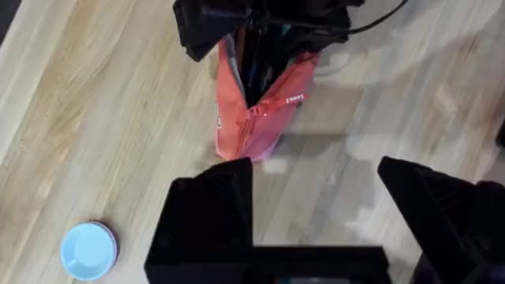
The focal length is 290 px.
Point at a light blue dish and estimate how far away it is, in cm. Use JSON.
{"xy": [88, 248], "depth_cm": 41.1}
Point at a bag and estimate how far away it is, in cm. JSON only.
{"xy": [251, 126], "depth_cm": 32.8}
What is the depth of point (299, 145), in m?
0.403
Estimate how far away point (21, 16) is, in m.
0.454
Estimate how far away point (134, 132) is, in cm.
42.6
